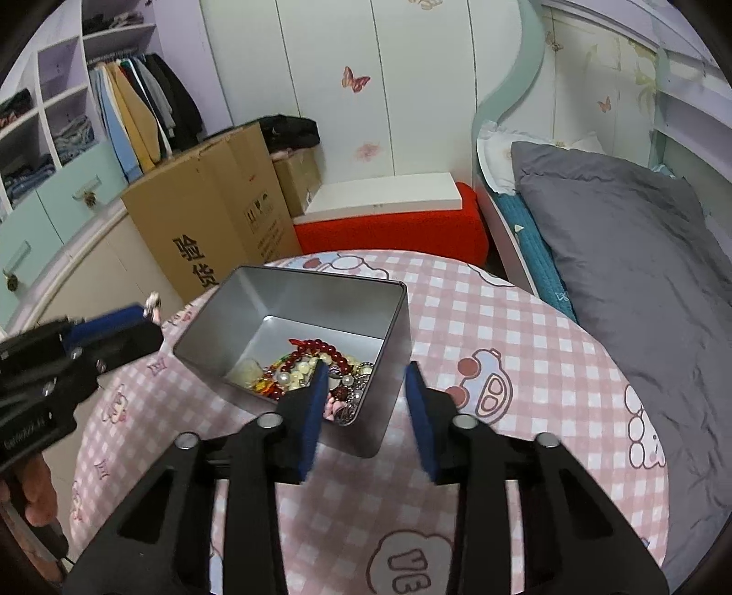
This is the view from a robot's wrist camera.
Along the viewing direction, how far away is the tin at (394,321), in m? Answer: 0.149
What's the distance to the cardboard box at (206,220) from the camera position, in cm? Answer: 68.7
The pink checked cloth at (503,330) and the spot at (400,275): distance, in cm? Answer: 10.7
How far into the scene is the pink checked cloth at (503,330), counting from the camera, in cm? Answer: 20.8
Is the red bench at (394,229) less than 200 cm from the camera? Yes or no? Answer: Yes
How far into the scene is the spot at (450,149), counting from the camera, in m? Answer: 1.116
